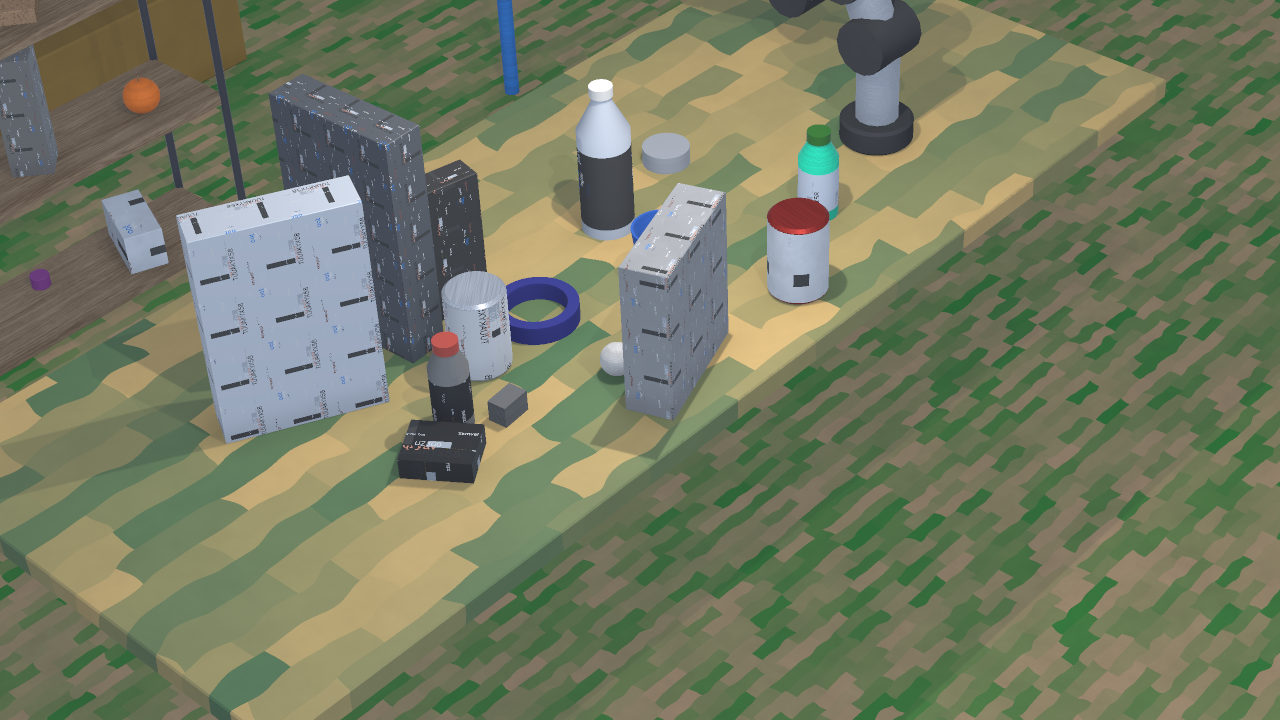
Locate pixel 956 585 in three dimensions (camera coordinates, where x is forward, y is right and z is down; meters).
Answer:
(3.246, 0.454, 0.323)

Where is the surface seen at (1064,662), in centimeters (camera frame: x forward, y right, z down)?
(312.0, 58.5, 41.7)

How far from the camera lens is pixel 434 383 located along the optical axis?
2.511 m

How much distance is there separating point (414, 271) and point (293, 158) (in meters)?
0.191

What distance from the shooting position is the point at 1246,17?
4457mm

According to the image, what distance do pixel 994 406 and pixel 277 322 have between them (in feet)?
4.726

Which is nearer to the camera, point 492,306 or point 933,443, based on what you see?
point 492,306

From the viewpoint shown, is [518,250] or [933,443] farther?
[933,443]

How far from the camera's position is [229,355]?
2485 mm

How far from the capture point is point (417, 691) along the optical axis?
3.125 meters

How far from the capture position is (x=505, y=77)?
4317 millimetres

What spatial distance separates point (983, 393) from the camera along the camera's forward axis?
358.1 centimetres

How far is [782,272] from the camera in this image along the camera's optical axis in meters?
2.690

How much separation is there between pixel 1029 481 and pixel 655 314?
44.38 inches

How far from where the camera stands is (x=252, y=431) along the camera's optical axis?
2557 millimetres

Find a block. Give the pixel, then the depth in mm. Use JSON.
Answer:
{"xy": [507, 405], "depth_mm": 2546}

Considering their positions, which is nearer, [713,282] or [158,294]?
[713,282]

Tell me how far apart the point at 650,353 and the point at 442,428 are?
246 mm
